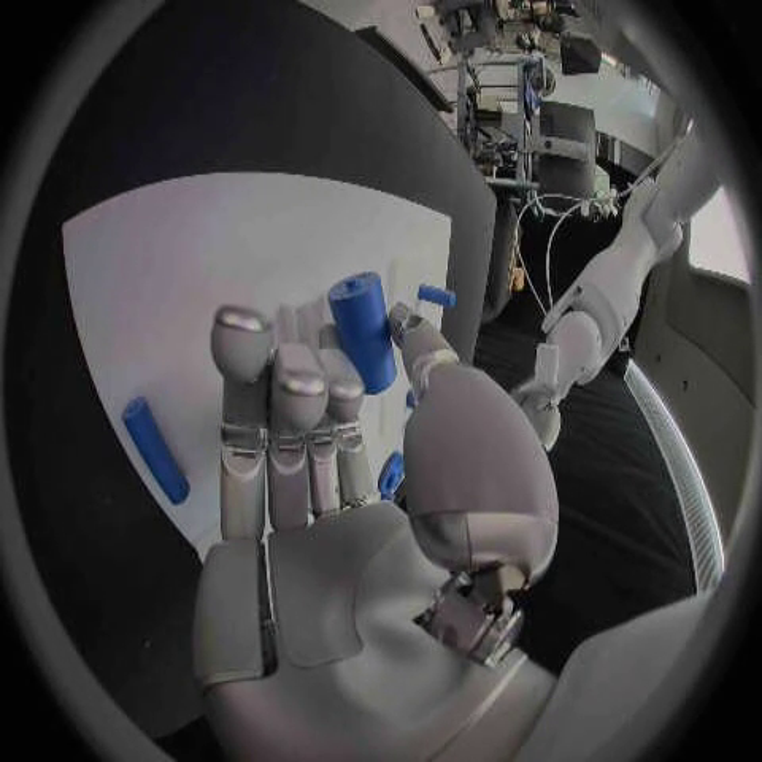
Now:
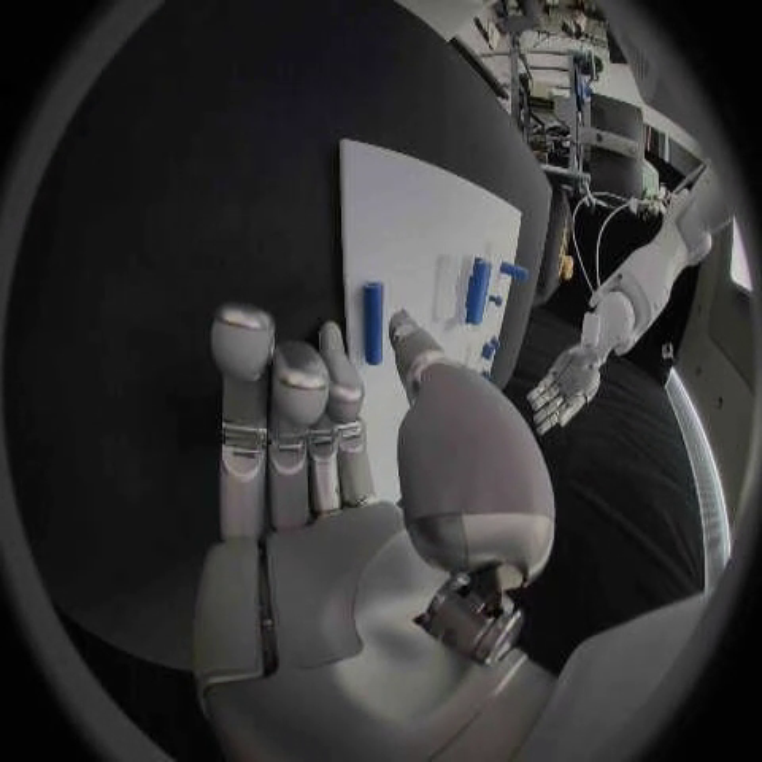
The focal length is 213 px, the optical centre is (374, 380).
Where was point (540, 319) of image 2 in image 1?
[493, 332]
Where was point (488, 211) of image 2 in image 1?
[389, 225]
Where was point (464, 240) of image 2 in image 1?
[339, 274]
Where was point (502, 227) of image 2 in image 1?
[420, 244]
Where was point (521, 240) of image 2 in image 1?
[456, 257]
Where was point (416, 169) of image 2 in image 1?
[211, 190]
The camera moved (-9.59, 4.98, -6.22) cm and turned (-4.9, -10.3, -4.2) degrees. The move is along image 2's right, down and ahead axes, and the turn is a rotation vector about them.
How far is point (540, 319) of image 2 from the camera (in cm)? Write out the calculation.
Match in image 1: (493, 332)
Lens distortion: too large to triangulate
Depth by eye ≈ 199.2 cm
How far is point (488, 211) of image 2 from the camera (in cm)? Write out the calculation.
Match in image 1: (389, 225)
Lens distortion: too large to triangulate
Depth by eye ≈ 22.5 cm
